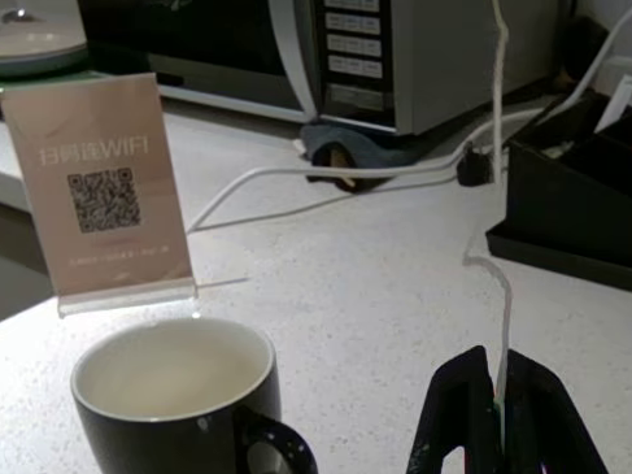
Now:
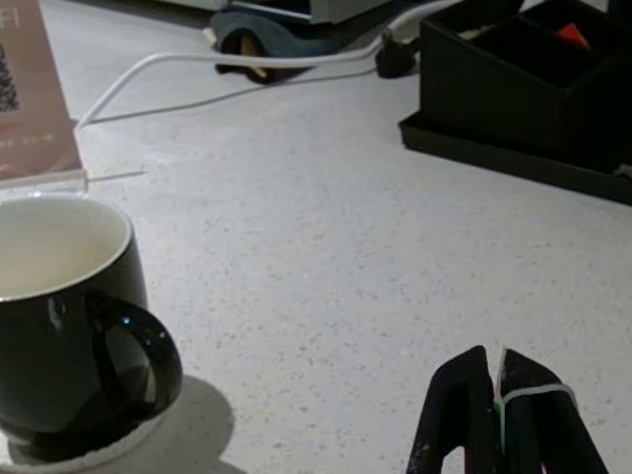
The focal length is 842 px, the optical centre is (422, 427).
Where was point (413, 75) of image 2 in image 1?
[495, 186]
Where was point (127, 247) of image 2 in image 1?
[271, 369]
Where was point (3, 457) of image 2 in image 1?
out of view
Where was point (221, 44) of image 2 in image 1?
[311, 155]
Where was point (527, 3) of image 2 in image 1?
[604, 120]
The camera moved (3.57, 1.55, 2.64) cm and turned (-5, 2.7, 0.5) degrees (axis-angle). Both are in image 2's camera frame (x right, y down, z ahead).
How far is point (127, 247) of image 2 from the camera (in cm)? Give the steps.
Same point in image 1: (271, 369)
Lens distortion: small
Corrected for the turn = (271, 369) rotated by (5, -2.7, -0.5) degrees = (227, 295)
Shift in x = 227 − 127 = 100 px
Pixels from centre = 227 − 422 = -195 px
Depth = (focal length × move right − pixels from centre × move ahead) / shift = (842 × 3.57 − (-195) × 2.64) / 100 = (3005.94 − (-514.8)) / 100 = 3520.74 / 100 = 35.2 cm
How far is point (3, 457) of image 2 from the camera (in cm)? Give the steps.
Same point in image 1: out of view, so can't triangulate
Depth by eye ≈ 38.8 cm
